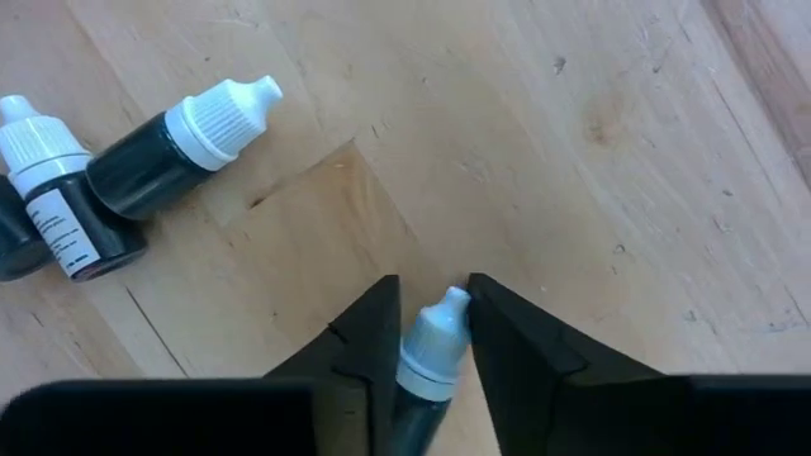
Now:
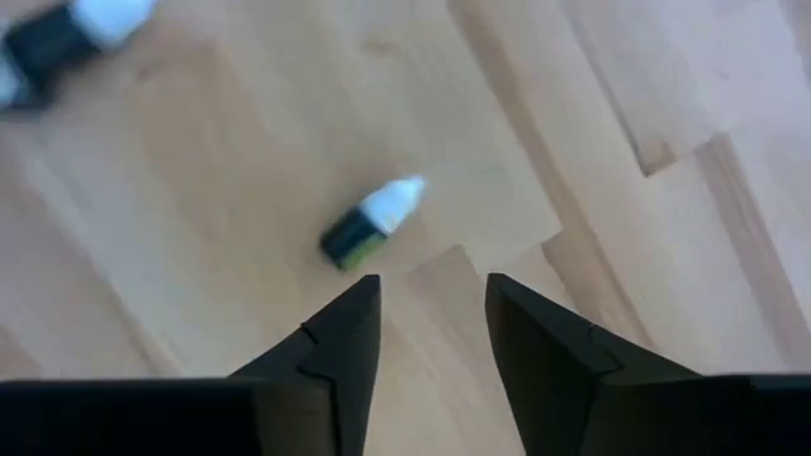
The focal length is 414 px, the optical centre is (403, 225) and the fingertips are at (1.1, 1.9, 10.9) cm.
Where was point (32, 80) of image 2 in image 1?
[119, 235]
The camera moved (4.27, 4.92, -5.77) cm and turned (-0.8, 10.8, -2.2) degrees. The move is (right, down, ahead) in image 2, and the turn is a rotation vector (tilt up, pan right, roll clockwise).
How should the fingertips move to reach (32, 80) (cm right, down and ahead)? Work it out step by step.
Match in image 1: (119, 235)
Lens distortion: small
With the camera's turn undone = (119, 235) rotated by (0.8, -10.8, 2.2) degrees = (-15, 216)
Shift in y = 216 − 80 = 136 px
Pixels from centre = 216 − 225 = -9 px
Depth = (focal length × move down − pixels from centre × move ahead) / shift = (414 × 4.92 − (-9) × (-5.77)) / 136 = (2036.88 − 51.93) / 136 = 1984.95 / 136 = 14.6 cm
Right of the camera ≈ -13.3 cm
Down from the camera ≈ -5.2 cm
Offset = (right, down, depth) − fingertips = (-13.3, -5.2, 14.6) − (1.1, 1.9, 10.9) = (-14.4, -7.1, 3.7) cm
Would closing now pinch that exact spot? no
